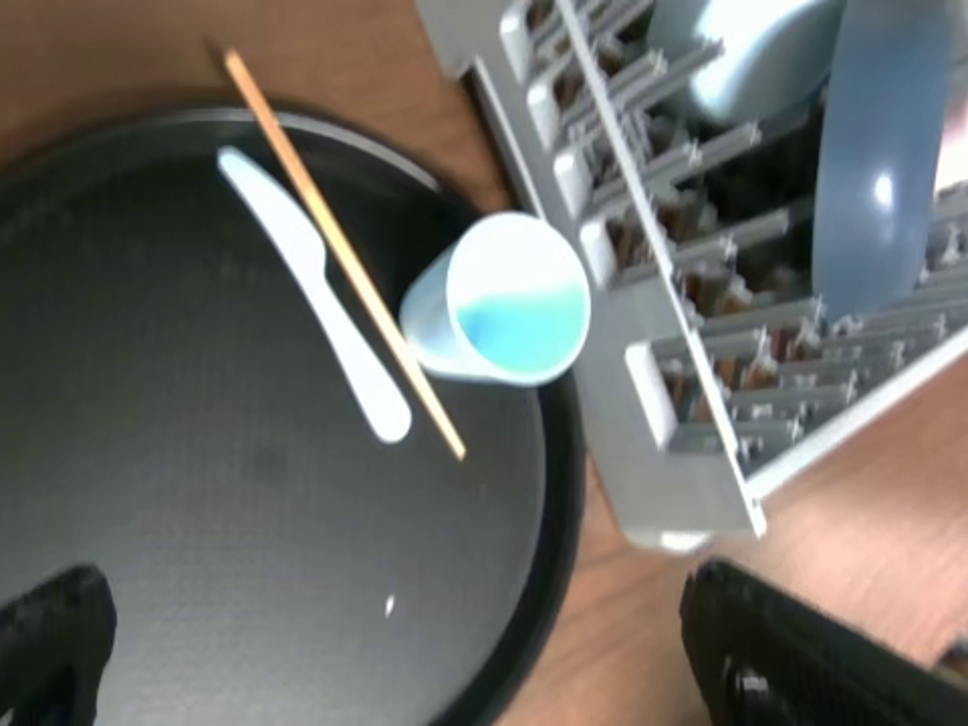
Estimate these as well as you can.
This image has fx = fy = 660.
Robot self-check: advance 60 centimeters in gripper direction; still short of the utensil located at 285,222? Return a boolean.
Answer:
false
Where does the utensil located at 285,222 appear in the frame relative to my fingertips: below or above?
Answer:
above
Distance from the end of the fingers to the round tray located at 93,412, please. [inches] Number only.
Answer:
9.9
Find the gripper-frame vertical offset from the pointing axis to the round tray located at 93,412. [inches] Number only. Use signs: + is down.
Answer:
3.2
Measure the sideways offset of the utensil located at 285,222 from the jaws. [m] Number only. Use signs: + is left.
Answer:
0.060
